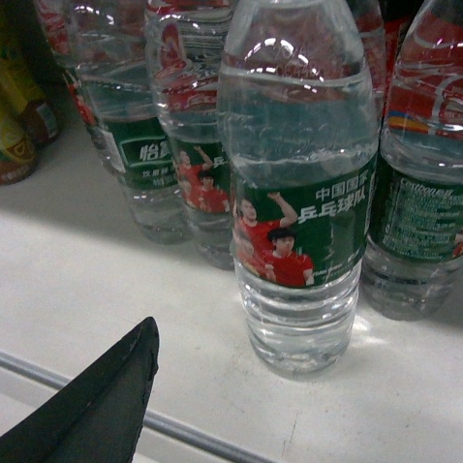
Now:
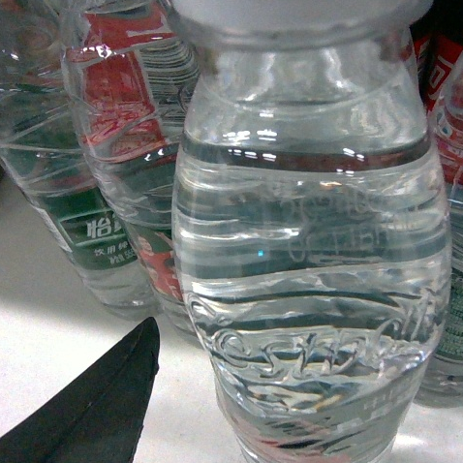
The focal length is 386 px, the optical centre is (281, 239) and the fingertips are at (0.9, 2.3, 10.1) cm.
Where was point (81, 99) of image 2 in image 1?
[158, 41]
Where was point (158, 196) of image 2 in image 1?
[200, 115]
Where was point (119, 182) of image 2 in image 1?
[174, 105]
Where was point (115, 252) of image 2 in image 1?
[158, 175]
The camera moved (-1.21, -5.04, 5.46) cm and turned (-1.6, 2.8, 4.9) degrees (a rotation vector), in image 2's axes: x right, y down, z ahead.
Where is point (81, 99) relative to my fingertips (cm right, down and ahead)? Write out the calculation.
Same point in image 1: (158, 41)
Lens distortion: small
With the camera's turn undone = (158, 41) rotated by (1.6, -2.8, -4.9) degrees = (117, 36)
Parallax in y = 36 - 99 = -63 px
Pixels from centre = 36 - 239 = -203 px
Depth = (focal length × move down - pixels from centre × move ahead) / parallax = (386 × (-5.04) - (-203) × 5.46) / (-63) = (-1945.44 - (-1108.38)) / (-63) = -837.06 / (-63) = 13.3 cm
Right of the camera = (x - centre x) × depth / focal length = (81 - 281) × 13.3 / 386 = -6.9 cm
Down from the camera = (y - centre y) × depth / focal length = (99 - 239) × 13.3 / 386 = -4.8 cm
From the fingertips = (right, down, depth) - fingertips = (-6.9, -4.8, 13.3) - (0.9, 2.3, 10.1) = (-7.8, -7.1, 3.2) cm
Between the fingers? no
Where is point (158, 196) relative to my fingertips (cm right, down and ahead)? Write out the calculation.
Same point in image 1: (200, 115)
Lens distortion: small
With the camera's turn undone = (200, 115) rotated by (1.6, -2.8, -4.9) degrees = (168, 110)
Parallax in y = 110 - 196 = -86 px
Pixels from centre = 110 - 239 = -129 px
Depth = (focal length × move down - pixels from centre × move ahead) / parallax = (386 × (-5.04) - (-129) × 5.46) / (-86) = (-1945.44 - (-704.34)) / (-86) = -1241.1 / (-86) = 14.4 cm
Right of the camera = (x - centre x) × depth / focal length = (158 - 281) × 14.4 / 386 = -4.6 cm
Down from the camera = (y - centre y) × depth / focal length = (196 - 239) × 14.4 / 386 = -1.6 cm
From the fingertips = (right, down, depth) - fingertips = (-4.6, -1.6, 14.4) - (0.9, 2.3, 10.1) = (-5.5, -3.9, 4.3) cm
Between the fingers? no
